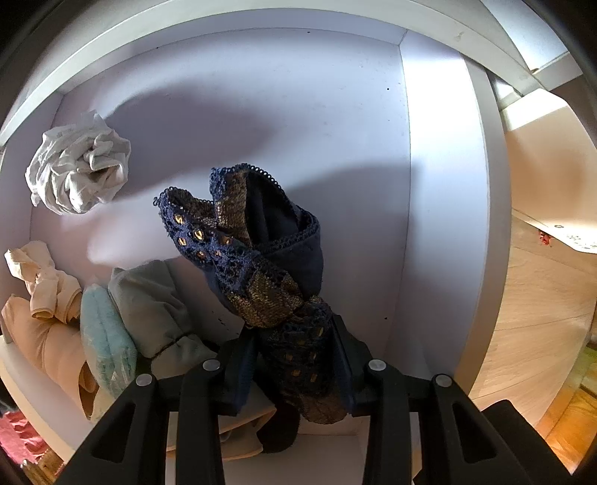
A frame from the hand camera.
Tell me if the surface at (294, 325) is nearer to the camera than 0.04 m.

no

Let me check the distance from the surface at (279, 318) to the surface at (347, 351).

0.032 m

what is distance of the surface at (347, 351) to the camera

0.088 m

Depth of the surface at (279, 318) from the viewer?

0.094 m

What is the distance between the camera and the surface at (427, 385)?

0.070 m

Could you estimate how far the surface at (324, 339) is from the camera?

0.099 m

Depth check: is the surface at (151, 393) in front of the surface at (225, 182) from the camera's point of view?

yes

